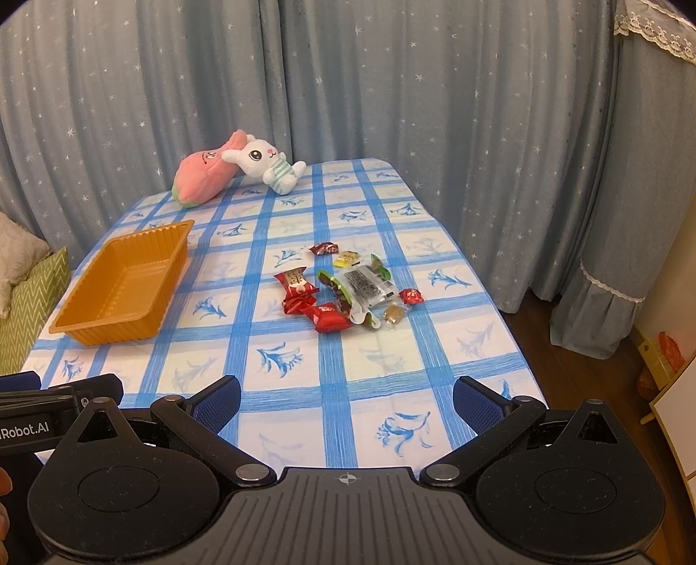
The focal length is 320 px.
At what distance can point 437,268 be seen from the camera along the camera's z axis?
0.494 m

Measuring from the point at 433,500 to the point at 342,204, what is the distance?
0.677m

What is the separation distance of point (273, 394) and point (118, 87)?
41.47 inches

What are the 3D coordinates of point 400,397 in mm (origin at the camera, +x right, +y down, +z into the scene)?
(56, 102, 329)

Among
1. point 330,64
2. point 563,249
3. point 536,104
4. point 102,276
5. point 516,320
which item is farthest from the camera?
point 516,320

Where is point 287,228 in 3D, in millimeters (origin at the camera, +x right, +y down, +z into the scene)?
(-117, -140, 616)

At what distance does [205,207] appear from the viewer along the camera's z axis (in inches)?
29.36

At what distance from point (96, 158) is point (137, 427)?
1213 mm

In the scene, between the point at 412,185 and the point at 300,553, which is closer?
the point at 300,553

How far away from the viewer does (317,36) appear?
0.660 metres

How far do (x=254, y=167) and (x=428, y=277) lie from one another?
1.558ft

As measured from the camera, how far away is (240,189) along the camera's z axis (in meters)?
0.821

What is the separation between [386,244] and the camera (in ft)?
1.821

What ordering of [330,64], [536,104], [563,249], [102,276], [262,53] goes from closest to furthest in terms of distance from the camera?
[102,276], [262,53], [330,64], [536,104], [563,249]

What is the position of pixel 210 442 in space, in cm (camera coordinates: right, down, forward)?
(-3.2, 3.3, 6.6)

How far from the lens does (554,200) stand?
102.9 cm

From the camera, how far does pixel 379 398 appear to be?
0.331m

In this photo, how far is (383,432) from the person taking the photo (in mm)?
300

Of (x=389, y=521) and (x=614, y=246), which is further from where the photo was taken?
(x=614, y=246)

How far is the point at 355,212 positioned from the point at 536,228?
2.919ft

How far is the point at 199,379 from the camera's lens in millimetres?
360

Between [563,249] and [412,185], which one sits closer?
[412,185]

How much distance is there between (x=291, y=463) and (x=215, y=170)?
2.261 ft
